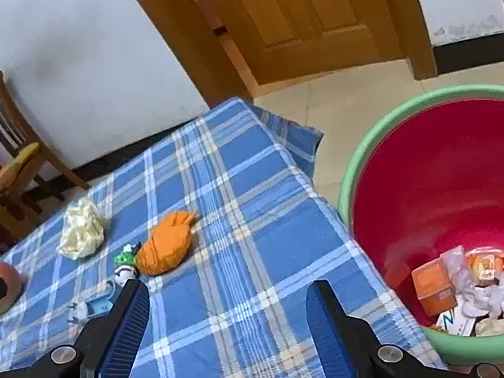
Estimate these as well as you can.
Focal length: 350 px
Query: I'd like the distance from the camera to the orange tied bag. In centimeters, please.
Result: 27.5 centimetres
Query: Is the orange tied bag small enough across to fit a 8 centimetres opening?
Result: Yes
